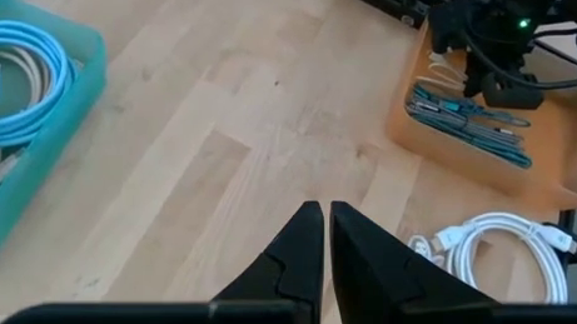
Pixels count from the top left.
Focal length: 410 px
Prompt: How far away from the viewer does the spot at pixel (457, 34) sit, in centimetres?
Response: Approximately 41.7 centimetres

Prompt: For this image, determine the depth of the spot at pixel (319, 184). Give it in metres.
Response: Approximately 0.460 metres

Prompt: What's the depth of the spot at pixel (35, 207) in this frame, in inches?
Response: Approximately 15.5 inches

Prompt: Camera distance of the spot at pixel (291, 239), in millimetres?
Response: Approximately 82 millimetres

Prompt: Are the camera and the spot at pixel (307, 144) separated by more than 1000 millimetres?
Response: No

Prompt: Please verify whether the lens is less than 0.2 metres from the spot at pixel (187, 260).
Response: No

